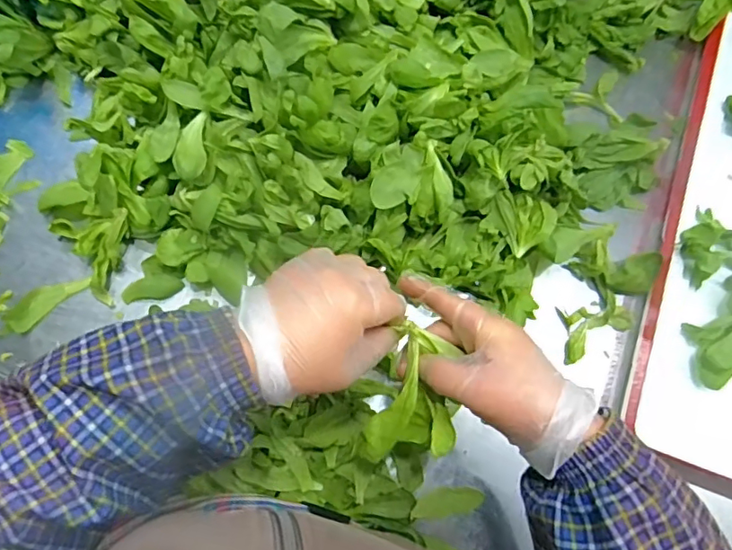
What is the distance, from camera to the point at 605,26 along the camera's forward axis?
24.29 inches

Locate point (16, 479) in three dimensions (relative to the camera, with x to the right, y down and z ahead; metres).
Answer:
(-0.181, 0.106, 0.273)

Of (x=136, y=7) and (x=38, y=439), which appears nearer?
(x=38, y=439)

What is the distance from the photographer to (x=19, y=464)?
10.86 inches

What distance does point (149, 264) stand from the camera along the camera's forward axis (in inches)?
20.76

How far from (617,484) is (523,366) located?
8.1 centimetres

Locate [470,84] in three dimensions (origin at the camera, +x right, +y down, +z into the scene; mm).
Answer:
(98, -180, 506)

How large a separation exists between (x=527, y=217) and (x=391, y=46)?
21.6cm

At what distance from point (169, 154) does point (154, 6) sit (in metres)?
0.17

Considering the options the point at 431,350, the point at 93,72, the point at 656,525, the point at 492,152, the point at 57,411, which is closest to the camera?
the point at 57,411

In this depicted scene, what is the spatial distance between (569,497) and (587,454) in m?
0.03

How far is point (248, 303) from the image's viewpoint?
1.055 feet

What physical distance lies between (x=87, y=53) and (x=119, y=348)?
1.354ft

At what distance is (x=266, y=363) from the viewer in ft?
1.00

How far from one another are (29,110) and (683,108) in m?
0.75

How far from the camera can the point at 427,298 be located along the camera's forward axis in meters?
0.39

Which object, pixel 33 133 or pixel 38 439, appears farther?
pixel 33 133

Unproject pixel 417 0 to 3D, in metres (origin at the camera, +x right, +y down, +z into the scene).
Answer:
(0.056, -0.302, 0.585)

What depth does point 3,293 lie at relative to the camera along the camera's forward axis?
50.9 cm

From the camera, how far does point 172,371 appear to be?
288 millimetres

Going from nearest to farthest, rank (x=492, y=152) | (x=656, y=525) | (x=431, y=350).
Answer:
(x=656, y=525)
(x=431, y=350)
(x=492, y=152)

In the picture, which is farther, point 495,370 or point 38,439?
point 495,370

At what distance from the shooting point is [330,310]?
1.041 feet
